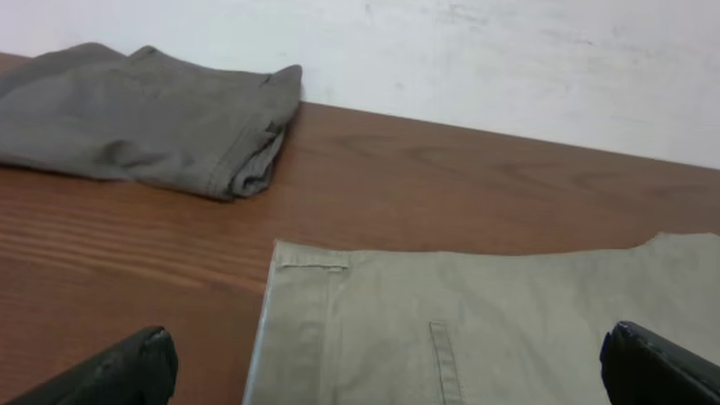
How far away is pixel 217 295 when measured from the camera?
315 mm

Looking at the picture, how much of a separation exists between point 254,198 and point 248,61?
0.24 meters

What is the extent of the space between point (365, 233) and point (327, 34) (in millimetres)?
284

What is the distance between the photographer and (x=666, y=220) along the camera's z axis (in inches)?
18.71

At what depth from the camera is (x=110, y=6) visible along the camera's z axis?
556 mm

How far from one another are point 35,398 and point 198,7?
56.5cm

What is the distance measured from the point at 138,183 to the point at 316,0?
290mm

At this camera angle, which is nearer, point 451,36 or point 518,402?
point 518,402

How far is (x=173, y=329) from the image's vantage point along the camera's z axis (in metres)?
0.29

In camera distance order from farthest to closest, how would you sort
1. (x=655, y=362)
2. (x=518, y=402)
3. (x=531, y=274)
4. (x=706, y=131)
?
(x=706, y=131)
(x=531, y=274)
(x=518, y=402)
(x=655, y=362)

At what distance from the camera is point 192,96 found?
0.46m

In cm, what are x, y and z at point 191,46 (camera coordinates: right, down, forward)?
(-21.0, -19.6, 57.4)

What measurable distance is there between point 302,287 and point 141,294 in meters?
0.10

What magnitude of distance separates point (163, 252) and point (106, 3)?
384 millimetres

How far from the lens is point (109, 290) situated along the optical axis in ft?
1.01

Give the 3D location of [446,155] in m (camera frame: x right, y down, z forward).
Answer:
(0.103, -0.056, 0.532)

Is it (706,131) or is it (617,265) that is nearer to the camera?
(617,265)

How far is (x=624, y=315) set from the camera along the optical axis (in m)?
0.35

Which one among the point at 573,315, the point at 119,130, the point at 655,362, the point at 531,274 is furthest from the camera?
the point at 119,130

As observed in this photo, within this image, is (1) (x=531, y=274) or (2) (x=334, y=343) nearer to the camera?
(2) (x=334, y=343)

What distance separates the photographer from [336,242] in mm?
376

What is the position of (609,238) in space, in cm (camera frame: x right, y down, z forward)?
(24.8, 3.6, 43.3)

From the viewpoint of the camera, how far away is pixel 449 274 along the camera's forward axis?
35.5 cm
